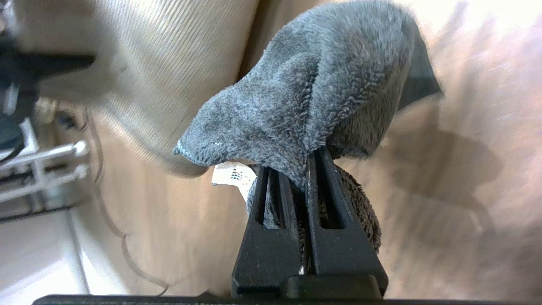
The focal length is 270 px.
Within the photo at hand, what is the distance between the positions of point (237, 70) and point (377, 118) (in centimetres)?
25.1

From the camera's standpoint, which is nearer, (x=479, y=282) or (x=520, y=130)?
(x=520, y=130)

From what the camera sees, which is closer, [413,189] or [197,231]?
[413,189]

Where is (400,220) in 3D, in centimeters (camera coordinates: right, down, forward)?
(12.6, 6.6, 26.7)

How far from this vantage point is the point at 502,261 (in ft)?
0.712

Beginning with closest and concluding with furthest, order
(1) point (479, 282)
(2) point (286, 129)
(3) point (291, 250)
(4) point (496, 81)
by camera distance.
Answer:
1. (3) point (291, 250)
2. (2) point (286, 129)
3. (4) point (496, 81)
4. (1) point (479, 282)

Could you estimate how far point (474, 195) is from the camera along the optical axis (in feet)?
0.719

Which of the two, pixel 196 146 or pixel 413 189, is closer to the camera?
pixel 196 146

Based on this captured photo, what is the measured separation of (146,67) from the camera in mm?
299

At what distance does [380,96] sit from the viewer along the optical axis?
0.413 feet

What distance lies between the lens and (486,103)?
19.8 cm

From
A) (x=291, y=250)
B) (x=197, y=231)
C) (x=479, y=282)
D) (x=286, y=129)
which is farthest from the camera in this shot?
(x=197, y=231)

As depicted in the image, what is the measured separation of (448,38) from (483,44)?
23 mm

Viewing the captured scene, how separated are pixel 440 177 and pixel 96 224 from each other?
1.593 m

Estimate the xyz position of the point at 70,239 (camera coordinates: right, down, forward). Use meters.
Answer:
(-1.455, 0.622, 1.956)

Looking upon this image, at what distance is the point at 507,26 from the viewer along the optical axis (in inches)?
7.13

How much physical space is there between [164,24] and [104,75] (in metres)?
0.122

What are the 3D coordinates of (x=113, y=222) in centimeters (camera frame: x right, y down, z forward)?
(-65.9, 28.8, 113.1)

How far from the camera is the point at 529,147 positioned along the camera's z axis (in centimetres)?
19.0

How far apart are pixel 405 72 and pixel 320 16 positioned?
0.163ft

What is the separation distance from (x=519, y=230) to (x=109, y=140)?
3.184 feet

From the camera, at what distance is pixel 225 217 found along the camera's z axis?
502 millimetres

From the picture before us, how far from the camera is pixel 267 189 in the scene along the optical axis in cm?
10.8
